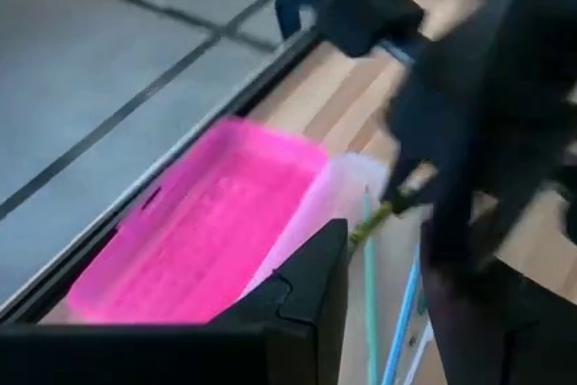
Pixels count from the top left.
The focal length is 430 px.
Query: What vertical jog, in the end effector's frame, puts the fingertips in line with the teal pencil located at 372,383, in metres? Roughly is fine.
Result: Move the gripper 0.19 meters down.
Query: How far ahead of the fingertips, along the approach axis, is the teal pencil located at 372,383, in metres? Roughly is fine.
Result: 0.14 meters from the fingertips.
